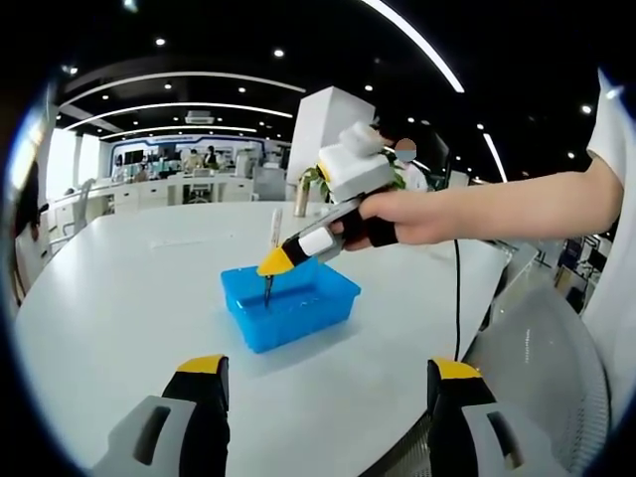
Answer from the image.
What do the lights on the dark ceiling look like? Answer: They are long, glowing white strips along with small round spots.
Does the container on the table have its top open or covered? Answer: Its top is open.
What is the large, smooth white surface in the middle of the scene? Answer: A table
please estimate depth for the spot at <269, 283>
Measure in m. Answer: 0.25 m from the camera.
